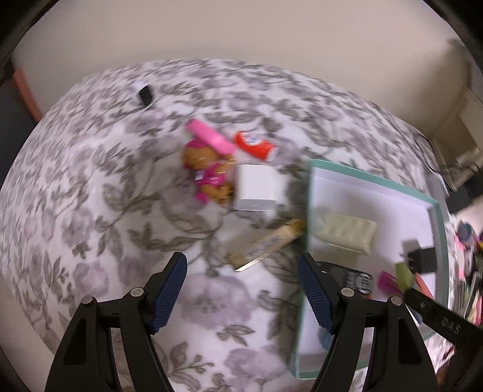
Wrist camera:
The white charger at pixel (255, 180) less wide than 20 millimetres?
no
